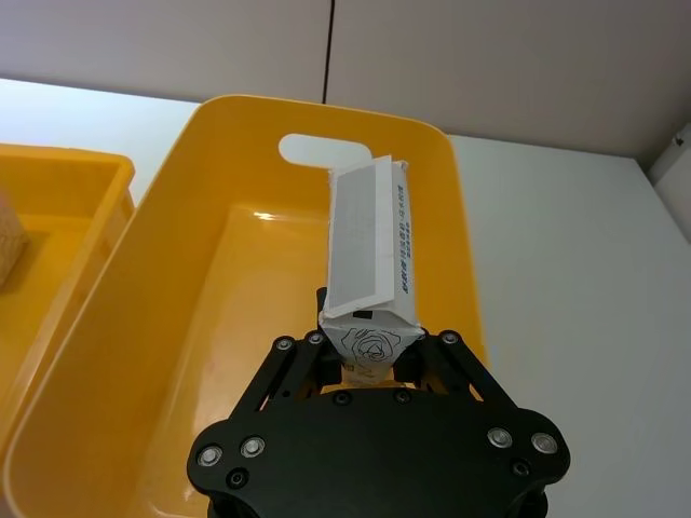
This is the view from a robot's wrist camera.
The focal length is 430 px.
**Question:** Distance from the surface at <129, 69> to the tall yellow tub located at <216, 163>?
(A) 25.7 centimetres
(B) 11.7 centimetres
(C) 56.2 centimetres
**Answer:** (A) 25.7 centimetres

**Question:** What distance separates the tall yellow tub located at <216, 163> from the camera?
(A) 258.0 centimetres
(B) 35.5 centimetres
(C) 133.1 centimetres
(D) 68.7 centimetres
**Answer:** (B) 35.5 centimetres

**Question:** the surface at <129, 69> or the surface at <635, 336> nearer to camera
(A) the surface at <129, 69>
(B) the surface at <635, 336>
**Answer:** (B) the surface at <635, 336>

